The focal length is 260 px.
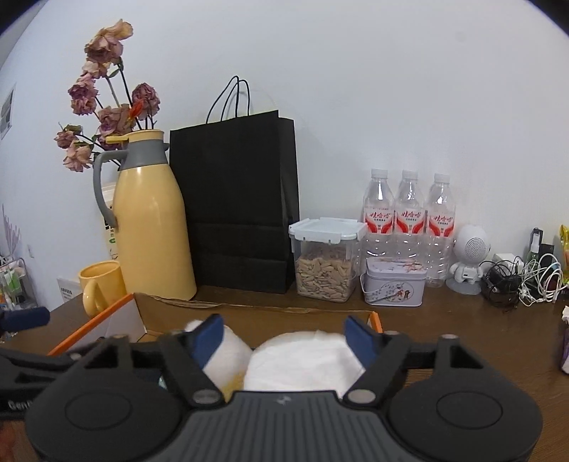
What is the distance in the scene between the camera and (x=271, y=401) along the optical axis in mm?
54

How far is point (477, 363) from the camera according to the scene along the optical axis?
0.212 ft

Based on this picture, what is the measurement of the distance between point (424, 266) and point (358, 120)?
1.036 feet

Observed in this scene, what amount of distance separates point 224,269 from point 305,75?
440 millimetres

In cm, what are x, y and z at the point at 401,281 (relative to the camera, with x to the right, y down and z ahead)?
(19.3, 4.1, 41.0)

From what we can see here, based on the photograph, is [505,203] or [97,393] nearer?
[97,393]

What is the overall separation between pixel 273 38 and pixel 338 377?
0.632 m

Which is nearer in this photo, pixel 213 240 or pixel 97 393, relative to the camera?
pixel 97 393

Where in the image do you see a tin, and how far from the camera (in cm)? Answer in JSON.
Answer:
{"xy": [393, 281], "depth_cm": 41.3}

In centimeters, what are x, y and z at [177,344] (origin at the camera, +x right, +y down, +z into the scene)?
(-3.7, 3.0, 8.2)

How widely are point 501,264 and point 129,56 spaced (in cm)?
111.2

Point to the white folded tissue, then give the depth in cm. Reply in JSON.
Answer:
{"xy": [302, 363], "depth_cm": 19.7}

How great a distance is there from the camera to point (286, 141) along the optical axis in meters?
0.443

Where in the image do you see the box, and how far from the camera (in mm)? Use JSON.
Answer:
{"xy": [89, 327], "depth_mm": 248}

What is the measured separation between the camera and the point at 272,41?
442 millimetres

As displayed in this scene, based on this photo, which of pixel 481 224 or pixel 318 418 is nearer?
pixel 318 418

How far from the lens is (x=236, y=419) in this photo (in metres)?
0.048

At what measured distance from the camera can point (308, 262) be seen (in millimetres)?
448

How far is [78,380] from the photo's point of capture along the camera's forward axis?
49mm

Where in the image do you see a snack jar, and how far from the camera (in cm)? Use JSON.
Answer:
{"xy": [325, 261], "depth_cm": 43.4}

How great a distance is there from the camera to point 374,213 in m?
0.471
